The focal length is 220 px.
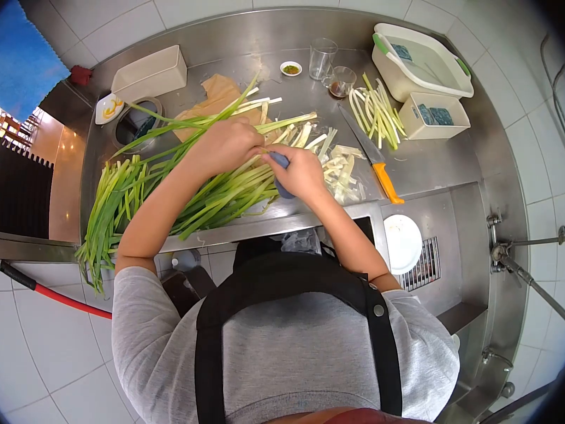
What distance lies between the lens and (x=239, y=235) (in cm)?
51.3

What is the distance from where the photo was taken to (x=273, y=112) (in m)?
0.612

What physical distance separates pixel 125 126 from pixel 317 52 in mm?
897

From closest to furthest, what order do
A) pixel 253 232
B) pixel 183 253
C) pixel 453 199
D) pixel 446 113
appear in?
pixel 253 232
pixel 446 113
pixel 453 199
pixel 183 253

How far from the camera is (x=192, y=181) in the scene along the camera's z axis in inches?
10.86

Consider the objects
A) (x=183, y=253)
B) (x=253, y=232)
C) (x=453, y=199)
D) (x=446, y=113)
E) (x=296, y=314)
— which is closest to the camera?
(x=296, y=314)

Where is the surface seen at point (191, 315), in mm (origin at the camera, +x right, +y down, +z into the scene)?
(-113, 130, 234)

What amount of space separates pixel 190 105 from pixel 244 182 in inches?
13.36

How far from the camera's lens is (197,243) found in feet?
1.631

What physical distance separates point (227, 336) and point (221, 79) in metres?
0.717

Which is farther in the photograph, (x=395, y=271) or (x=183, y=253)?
(x=183, y=253)

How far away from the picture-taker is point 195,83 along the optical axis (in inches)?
24.50

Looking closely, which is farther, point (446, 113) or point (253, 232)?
point (446, 113)

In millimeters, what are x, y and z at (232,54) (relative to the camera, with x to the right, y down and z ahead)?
(-177, -593, 640)

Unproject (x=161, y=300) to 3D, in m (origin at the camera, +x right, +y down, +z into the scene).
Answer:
(-0.168, 0.124, 0.252)

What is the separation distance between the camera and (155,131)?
54.6 centimetres

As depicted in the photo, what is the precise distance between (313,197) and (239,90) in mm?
490

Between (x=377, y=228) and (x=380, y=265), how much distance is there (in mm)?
186

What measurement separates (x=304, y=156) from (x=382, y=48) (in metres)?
0.513

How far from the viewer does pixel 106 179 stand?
0.526 m

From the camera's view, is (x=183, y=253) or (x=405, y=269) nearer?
(x=405, y=269)

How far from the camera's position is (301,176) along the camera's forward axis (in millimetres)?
347

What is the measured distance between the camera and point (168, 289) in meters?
1.077
